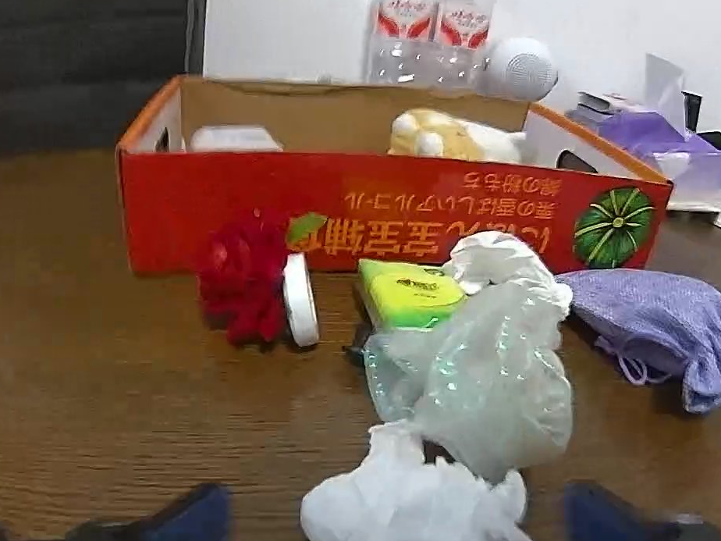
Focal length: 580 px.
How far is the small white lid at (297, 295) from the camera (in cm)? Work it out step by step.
Physical size ~ 4.0 cm
Edge pixels: (291, 253), (306, 348)
Size in the image = sqrt((306 - 291)**2 + (348 - 253)**2) = 96 px
Distance = focal length * physical size / size in the image = 580 * 4.0 / 96 = 24.2 cm
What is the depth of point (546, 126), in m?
0.484
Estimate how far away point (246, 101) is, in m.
0.452
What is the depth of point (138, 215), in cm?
27.2
